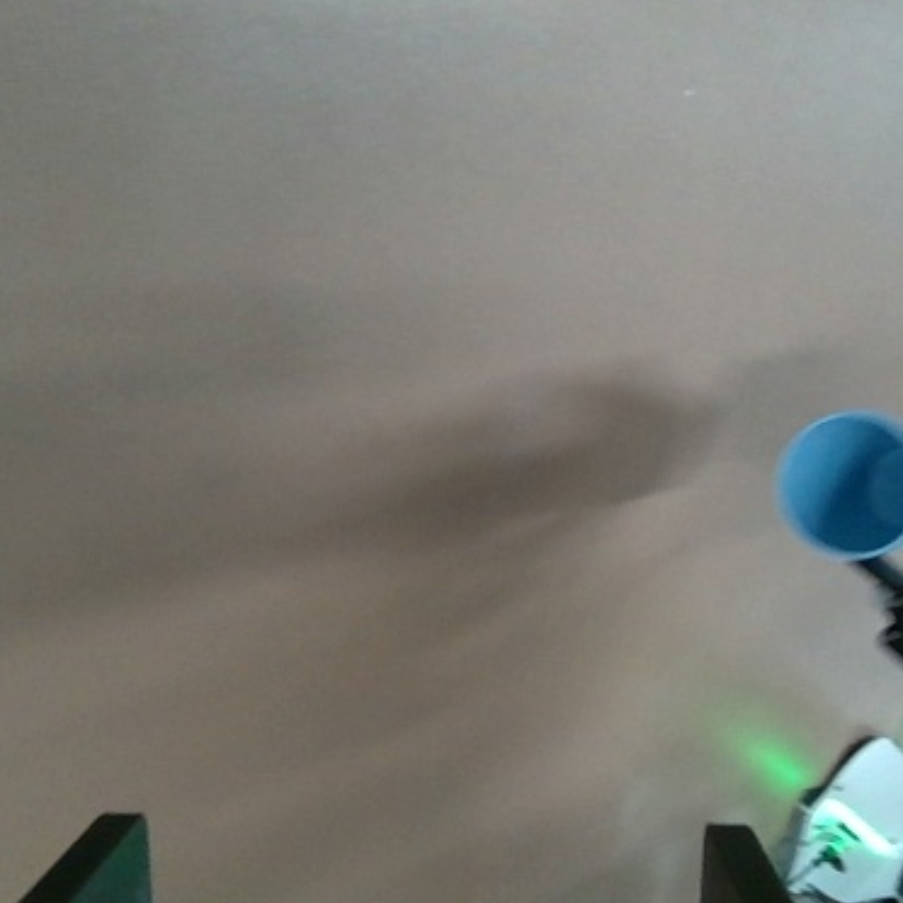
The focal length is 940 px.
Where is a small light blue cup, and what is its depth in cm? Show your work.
Pixel: (836, 503)
Edges: (833, 416), (898, 547)
Size in the image = √((898 - 833)² + (547 - 416)²) = 146 px
Actual size ≈ 7.6 cm
Distance = focal length × actual size / size in the image = 940 × 7.6 / 146 = 48.9 cm
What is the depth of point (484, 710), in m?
0.609
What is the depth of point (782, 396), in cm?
66.6
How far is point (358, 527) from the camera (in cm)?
47.6
